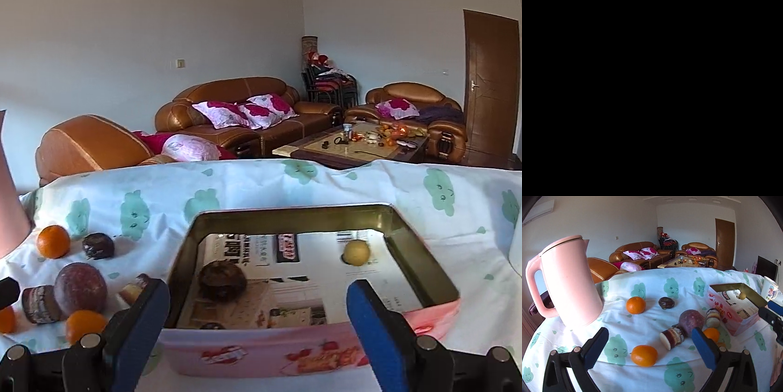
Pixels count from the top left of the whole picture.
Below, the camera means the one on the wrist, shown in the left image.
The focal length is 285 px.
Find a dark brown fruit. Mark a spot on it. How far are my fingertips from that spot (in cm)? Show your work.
Where the fingertips would meet: pixel (259, 285), depth ≈ 12.9 cm
Dark brown fruit: pixel (222, 278), depth ≈ 22.6 cm
Forward = object depth − fingertip depth = 22.6 − 12.9 = 9.7 cm
Right of the fingertips ≈ -2.9 cm
Down from the fingertips ≈ 2.2 cm
Total distance = √(forward² + right² + down²) = √(9.7² + (-2.9)² + 2.2²) = 10.4 cm
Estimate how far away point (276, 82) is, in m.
3.481
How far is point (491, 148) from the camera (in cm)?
305.3
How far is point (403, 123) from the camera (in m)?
2.695
